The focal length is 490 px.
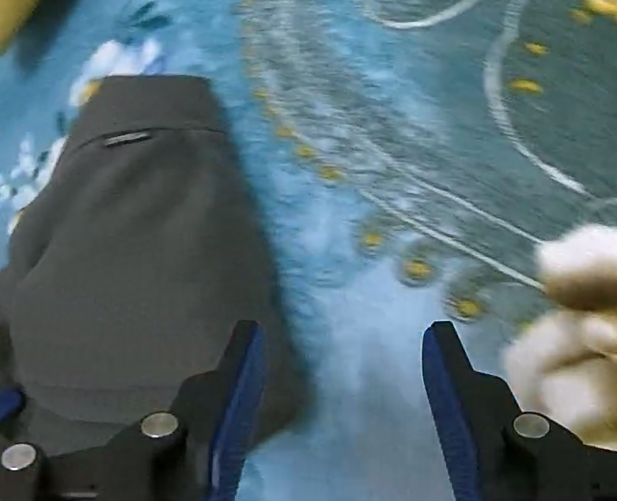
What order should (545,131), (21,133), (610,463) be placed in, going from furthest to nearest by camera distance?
(21,133), (545,131), (610,463)

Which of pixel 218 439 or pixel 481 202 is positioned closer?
pixel 218 439

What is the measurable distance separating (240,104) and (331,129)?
61 millimetres

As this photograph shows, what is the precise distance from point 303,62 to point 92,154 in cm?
12.4

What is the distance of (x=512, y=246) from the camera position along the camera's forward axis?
0.201 meters

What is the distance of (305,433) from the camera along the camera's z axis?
0.252 meters

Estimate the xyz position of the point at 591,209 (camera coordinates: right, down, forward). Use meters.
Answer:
(0.122, -0.015, 0.183)

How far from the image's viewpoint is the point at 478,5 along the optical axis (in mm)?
201

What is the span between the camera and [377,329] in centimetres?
23.1

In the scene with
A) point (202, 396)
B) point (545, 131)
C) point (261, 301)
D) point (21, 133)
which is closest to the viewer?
point (202, 396)

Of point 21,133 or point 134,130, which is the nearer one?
point 134,130

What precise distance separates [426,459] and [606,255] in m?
0.130

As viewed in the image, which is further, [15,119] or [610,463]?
[15,119]

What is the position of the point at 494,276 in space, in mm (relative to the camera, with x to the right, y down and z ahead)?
(82, 13, 205)

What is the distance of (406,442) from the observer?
22.7 cm

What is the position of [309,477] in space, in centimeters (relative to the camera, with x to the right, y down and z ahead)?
(-0.1, 12.9, 25.2)

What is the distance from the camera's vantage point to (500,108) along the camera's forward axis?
0.200m

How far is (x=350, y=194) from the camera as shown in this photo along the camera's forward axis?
23.6 centimetres

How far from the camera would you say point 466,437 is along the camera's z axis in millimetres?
81

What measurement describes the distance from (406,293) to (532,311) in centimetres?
6.0

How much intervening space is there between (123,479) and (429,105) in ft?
0.661

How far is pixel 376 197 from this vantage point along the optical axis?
0.230m

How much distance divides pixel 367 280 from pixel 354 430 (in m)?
0.079
